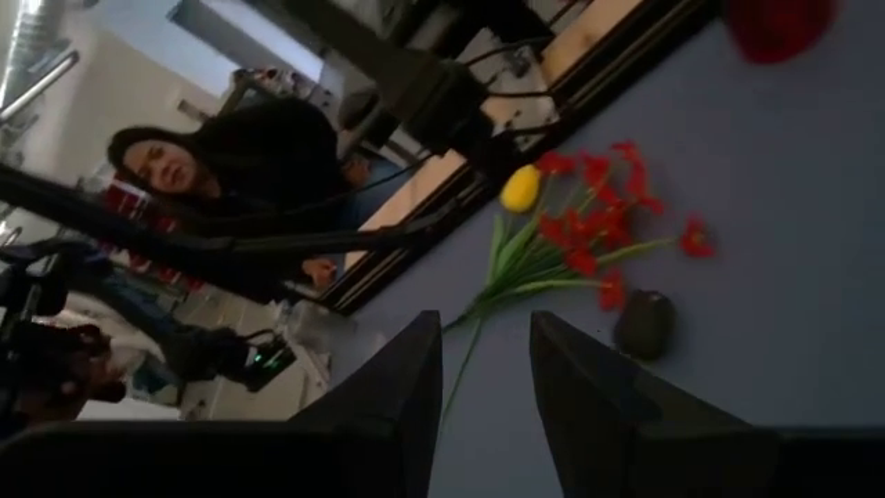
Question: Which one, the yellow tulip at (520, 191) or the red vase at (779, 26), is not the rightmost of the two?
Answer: the yellow tulip

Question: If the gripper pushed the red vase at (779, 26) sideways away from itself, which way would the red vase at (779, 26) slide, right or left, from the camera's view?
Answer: right

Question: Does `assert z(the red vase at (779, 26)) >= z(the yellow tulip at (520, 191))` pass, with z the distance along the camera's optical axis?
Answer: no

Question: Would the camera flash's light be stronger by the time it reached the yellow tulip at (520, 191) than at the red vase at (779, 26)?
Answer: no

